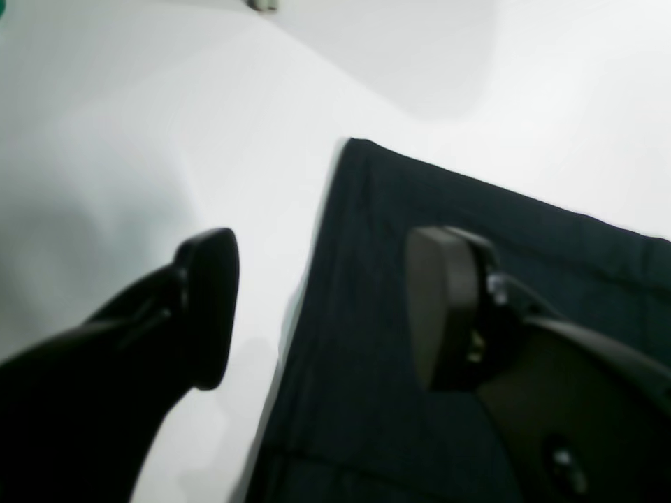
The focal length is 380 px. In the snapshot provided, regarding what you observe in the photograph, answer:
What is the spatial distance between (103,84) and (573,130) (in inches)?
14.04

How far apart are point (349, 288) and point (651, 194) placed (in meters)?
0.233

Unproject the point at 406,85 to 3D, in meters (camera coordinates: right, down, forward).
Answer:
(0.055, -0.129, 0.298)

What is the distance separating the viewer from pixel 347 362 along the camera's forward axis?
22.2 centimetres

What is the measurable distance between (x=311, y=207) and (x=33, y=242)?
0.575 feet

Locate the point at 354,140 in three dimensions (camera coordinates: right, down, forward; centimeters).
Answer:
(1.3, -8.0, 27.6)

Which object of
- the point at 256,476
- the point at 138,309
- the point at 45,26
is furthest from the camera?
the point at 45,26

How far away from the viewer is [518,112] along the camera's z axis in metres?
0.296

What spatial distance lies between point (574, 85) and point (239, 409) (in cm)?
34.8

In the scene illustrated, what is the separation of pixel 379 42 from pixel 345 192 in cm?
14.4

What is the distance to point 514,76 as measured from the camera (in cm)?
30.9

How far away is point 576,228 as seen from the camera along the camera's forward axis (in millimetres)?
263

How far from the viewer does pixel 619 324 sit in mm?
241

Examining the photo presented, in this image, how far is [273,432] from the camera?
205mm

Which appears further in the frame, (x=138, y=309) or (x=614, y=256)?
(x=614, y=256)

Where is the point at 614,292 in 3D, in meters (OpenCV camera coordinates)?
(0.182, 0.027, 0.249)

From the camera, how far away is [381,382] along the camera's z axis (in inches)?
8.65

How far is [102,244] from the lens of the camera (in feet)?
0.772

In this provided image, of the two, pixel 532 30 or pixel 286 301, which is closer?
pixel 286 301

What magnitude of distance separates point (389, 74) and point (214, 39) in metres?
0.143

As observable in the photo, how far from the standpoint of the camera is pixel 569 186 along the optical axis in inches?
10.80

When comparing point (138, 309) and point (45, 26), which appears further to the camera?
point (45, 26)

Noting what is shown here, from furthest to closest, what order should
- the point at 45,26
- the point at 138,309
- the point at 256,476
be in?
the point at 45,26
the point at 256,476
the point at 138,309
